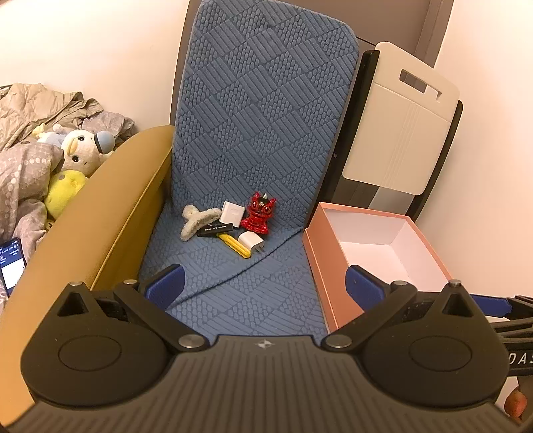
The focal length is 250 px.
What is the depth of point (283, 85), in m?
0.50
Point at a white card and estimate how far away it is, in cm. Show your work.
Position in the image: (232, 213)
Edges: (221, 211), (241, 217)
Apparent span = √((241 − 221)² + (217 − 211)²) = 21 px
True span ≈ 5.5 cm
Distance from the camera = focal length × true span / apparent span = 250 × 5.5 / 21 = 65.5 cm
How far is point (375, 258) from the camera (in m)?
0.67
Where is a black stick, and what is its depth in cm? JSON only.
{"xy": [215, 230], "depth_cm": 59.8}
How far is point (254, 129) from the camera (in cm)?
55.7
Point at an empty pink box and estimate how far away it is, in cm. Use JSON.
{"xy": [383, 246], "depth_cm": 71.9}
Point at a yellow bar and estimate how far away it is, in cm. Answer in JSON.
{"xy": [235, 246], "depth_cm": 58.3}
